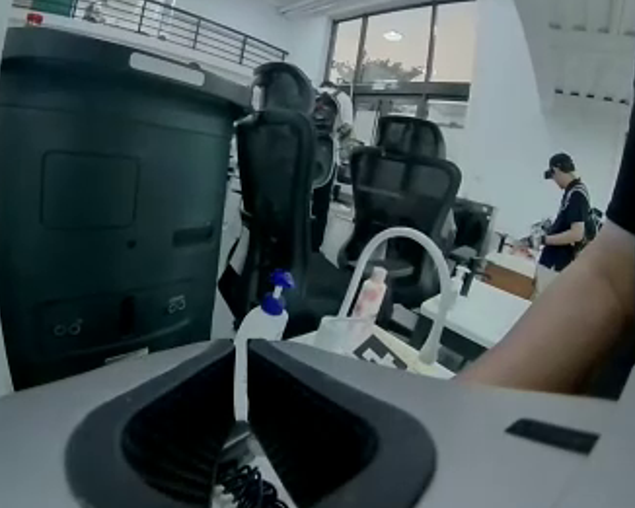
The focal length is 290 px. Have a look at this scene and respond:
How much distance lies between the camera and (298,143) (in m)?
0.705

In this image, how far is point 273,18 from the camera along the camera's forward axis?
18.501 feet

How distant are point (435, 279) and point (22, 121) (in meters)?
1.491

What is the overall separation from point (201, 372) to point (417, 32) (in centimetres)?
679.9

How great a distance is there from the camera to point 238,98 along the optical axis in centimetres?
48.5

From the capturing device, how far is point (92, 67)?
0.257m

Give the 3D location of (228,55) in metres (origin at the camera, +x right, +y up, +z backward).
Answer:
(-1.789, 4.389, -5.329)

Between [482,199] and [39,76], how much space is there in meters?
5.032

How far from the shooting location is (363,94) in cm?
583.4

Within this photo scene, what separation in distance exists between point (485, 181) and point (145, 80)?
4.917m

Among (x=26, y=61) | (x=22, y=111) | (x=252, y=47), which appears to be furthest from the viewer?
(x=252, y=47)

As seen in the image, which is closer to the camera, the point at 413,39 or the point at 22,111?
the point at 22,111

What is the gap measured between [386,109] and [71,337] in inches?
247.56

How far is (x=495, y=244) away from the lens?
3.955m

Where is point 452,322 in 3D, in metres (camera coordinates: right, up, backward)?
(0.500, -0.258, -1.115)

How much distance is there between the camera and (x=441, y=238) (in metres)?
1.302

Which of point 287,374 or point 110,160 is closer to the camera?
point 287,374

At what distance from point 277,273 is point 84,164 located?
0.352 m

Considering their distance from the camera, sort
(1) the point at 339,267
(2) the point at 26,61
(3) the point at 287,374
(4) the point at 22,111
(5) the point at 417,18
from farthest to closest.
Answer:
(5) the point at 417,18 > (1) the point at 339,267 > (4) the point at 22,111 > (2) the point at 26,61 > (3) the point at 287,374

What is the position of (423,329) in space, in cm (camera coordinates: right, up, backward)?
(43.0, -31.0, -123.2)

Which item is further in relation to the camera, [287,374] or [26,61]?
[26,61]

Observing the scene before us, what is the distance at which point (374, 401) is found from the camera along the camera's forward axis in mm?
78

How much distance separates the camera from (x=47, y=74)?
23.5 centimetres
